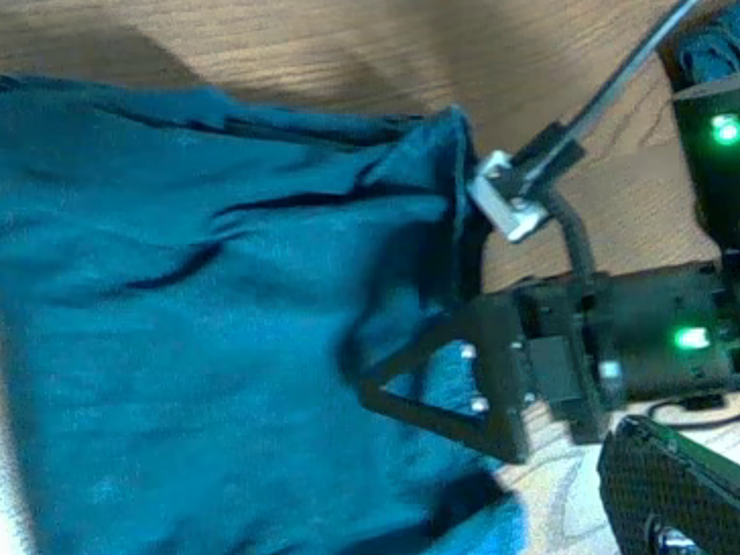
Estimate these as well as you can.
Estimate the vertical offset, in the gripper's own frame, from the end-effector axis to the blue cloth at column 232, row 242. 82 mm down
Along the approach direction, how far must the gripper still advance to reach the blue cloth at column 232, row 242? 219 mm
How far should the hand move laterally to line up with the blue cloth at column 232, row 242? 30 mm left
